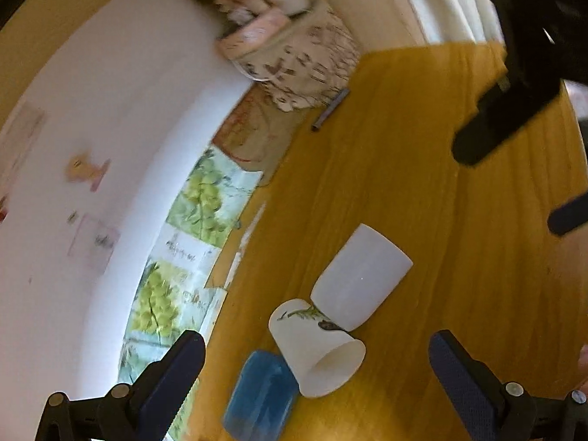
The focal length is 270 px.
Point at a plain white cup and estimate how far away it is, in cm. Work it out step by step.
Position in the image: (370, 265)
Edges: (328, 317), (389, 240)
Apparent span = √((389 − 328)² + (317 − 240)²) = 98 px
Actual span ≈ 8.7 cm
Depth = focal length × actual span ÷ apparent span = 270 × 8.7 ÷ 98 = 24.0 cm
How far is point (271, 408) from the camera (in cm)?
24.7
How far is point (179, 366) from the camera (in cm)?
8.4
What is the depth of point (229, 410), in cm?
24.8
